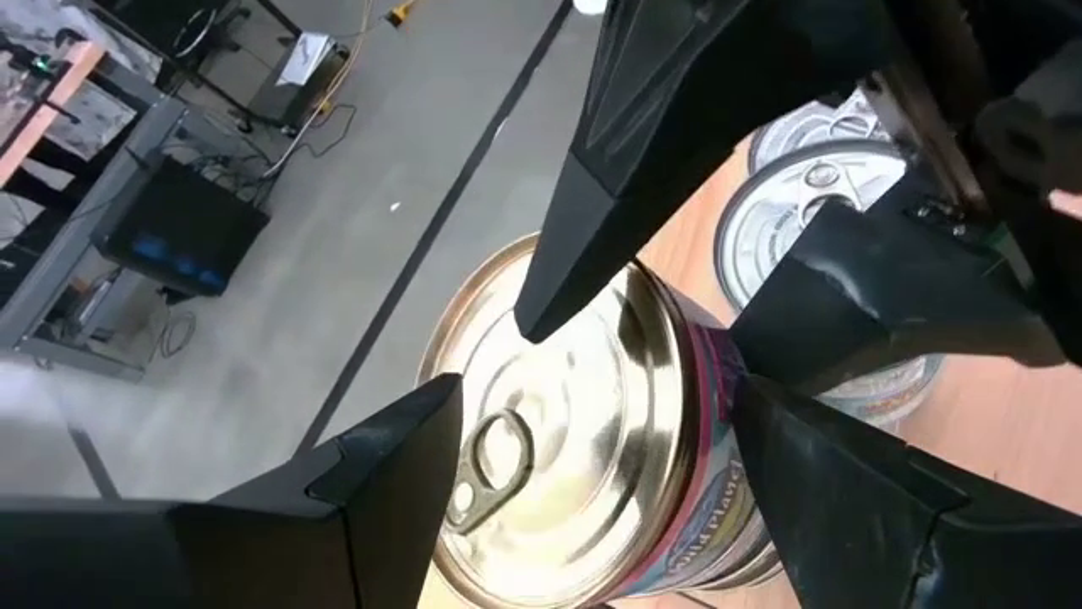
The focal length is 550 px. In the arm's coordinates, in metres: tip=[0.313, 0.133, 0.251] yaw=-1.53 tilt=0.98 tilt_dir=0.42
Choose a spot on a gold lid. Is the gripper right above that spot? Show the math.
Gold lid: at (558, 530)
Spot straight below the gripper: (609, 413)
Offset right in the image ≈ -0.015 m
Offset up in the image ≈ -0.021 m
Image right, in the arm's axes = (cos(yaw), sin(yaw)) = (cos(-1.53), sin(-1.53)) = (0.041, -0.999)
Image up, in the arm's axes = (-sin(yaw), cos(yaw)) = (0.999, 0.041)
Move = offset right * image right + offset up * image up = -0.015 * (0.041, -0.999) + (-0.021) * (0.999, 0.041) = (-0.022, 0.014) m
Goal = tip + move = (0.313, 0.133) + (-0.022, 0.014) = (0.291, 0.147) m
Length of the move = sqrt((-0.022)^2 + 0.014^2) = 0.026 m
Lined up (within 0.02 m)? 0.026 >= 0.02, so no
